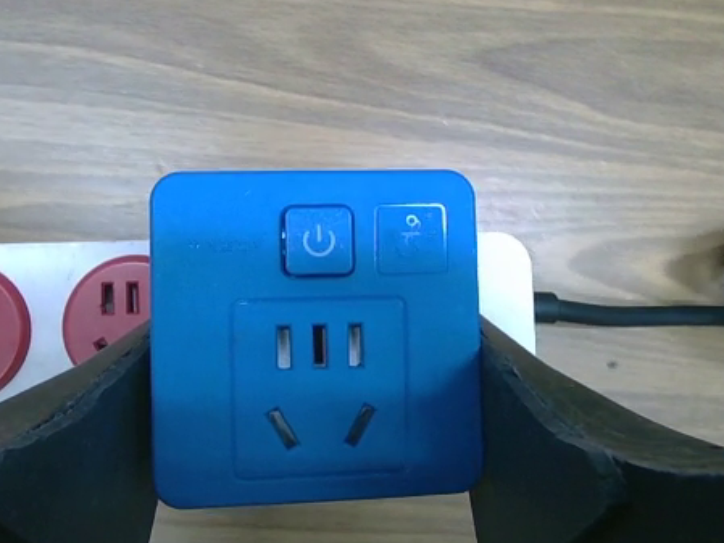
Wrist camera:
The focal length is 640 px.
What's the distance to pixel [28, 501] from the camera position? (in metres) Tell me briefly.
Depth: 0.075 m.
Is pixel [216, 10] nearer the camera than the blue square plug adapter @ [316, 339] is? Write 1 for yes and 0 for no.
0
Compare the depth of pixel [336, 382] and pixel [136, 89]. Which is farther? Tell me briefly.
I'd go with pixel [136, 89].
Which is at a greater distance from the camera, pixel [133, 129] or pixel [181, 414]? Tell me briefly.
Farther: pixel [133, 129]
